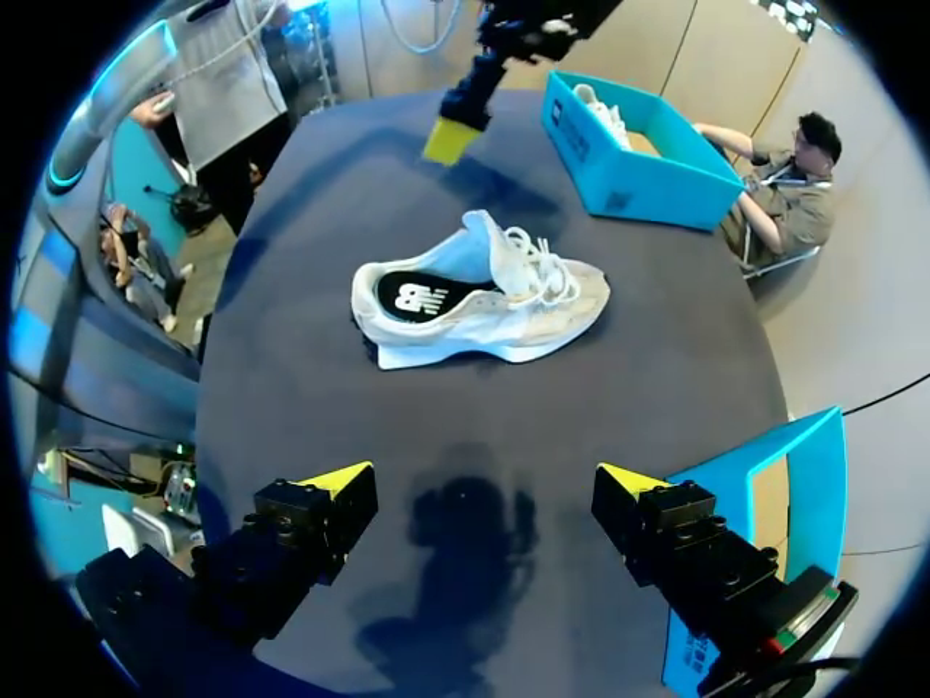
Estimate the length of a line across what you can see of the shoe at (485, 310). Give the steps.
True size ≈ 15.1 cm
Edge pixels: (448, 237), (512, 362)
Apparent size = sqrt((512 - 448)^2 + (362 - 237)^2) = 140 px
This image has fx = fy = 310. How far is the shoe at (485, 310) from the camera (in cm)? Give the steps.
Distance from the camera = focal length * true size / apparent size = 310 * 15.1 / 140 = 33.4 cm
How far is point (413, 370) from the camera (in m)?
0.345
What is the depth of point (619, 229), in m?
0.443
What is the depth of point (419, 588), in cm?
26.1
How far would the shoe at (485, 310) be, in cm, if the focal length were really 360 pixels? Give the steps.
Distance from the camera = focal length * true size / apparent size = 360 * 15.1 / 140 = 38.8 cm
